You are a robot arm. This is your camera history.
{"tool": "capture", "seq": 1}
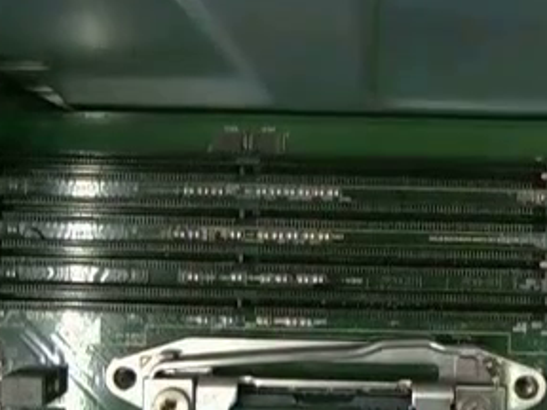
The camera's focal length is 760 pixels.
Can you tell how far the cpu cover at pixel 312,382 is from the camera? About 170 millimetres
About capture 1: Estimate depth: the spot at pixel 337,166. About 175 millimetres
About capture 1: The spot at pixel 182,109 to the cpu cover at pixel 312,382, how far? About 70 millimetres
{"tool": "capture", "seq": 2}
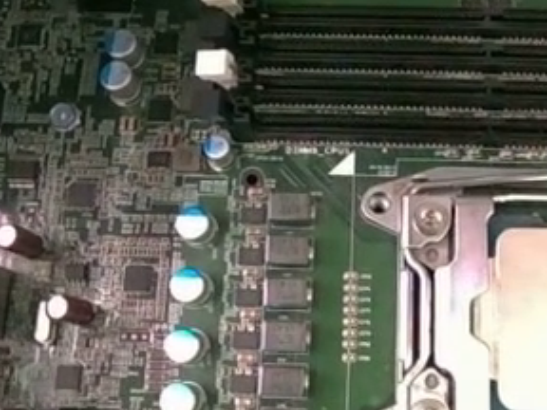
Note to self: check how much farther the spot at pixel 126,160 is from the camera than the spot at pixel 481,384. About 31 millimetres
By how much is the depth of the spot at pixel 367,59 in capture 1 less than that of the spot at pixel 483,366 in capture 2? 44 millimetres
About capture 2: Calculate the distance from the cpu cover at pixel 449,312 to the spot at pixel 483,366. About 15 millimetres
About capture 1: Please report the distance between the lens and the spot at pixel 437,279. About 172 millimetres
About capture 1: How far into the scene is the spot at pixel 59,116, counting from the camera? About 184 millimetres
